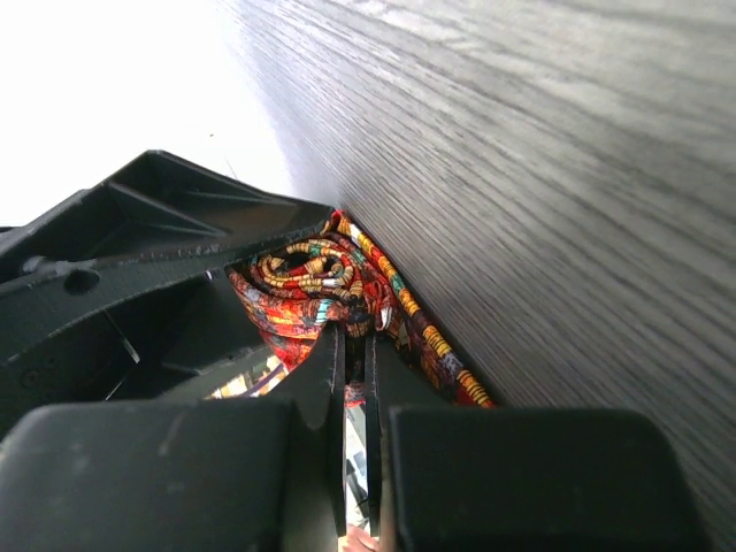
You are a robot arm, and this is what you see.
I want to know how far pixel (536,313) is from the camera. Answer in inches. Digits only.
2.9
Give the depth of pixel (473,190) relative to the camera. Answer in inches. Digits only.
3.0
depth of pixel (142,349)
Answer in inches. Digits only.
7.3
